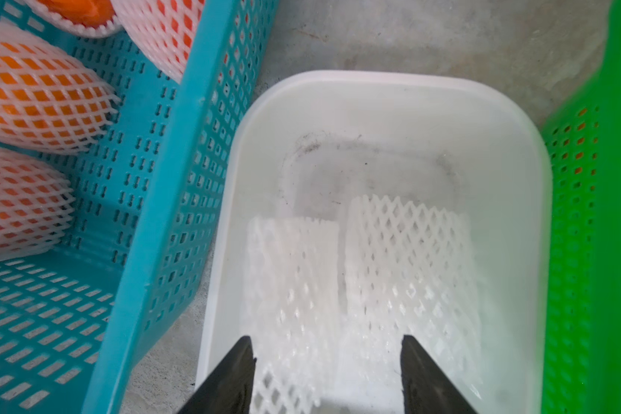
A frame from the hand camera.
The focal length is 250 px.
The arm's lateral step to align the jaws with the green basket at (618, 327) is 105 millimeters to the right.
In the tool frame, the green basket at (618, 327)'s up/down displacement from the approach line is 11 millimeters up.
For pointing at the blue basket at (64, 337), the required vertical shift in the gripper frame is down.
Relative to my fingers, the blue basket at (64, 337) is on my left.
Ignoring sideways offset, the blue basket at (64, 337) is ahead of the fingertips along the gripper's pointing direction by 35 millimeters.
